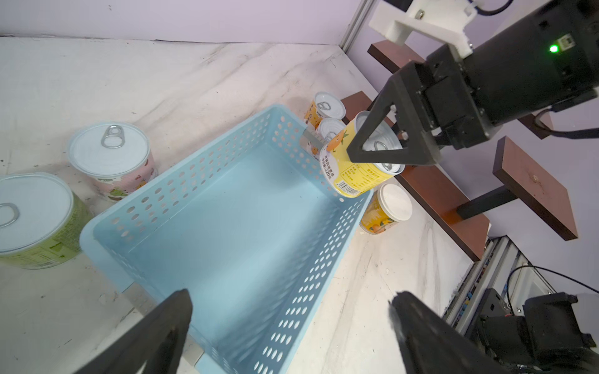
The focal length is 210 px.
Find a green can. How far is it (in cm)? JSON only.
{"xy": [44, 214], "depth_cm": 19.3}
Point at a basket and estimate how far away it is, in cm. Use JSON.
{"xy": [238, 229], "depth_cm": 30.9}
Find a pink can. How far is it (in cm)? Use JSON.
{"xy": [109, 148], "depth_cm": 24.1}
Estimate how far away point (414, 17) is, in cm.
17.4
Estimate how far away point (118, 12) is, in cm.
36.6
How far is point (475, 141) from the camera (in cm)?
13.6
